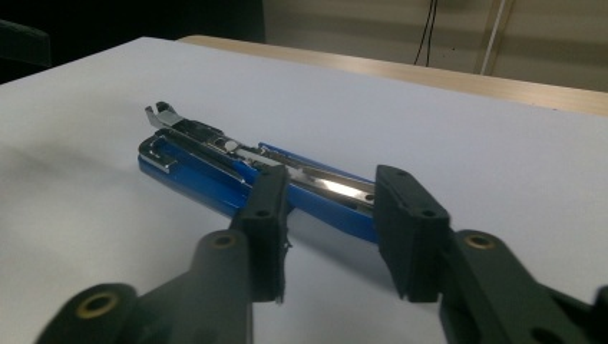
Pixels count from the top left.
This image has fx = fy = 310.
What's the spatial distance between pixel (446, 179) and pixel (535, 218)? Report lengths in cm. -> 5.1
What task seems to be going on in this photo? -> A gripper seems to be reaching to grasp an open stapler.
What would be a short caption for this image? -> Gripper fingers by an open blue stapler
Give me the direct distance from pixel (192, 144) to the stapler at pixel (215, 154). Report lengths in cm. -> 2.3
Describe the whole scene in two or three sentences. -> A blue and silver stapler lies opened up on a white surface, with two dark gripper fingers in front of it. Behind it are a light wooden edge, a beige wall with thin dark cables, and a dark area at the upper left.
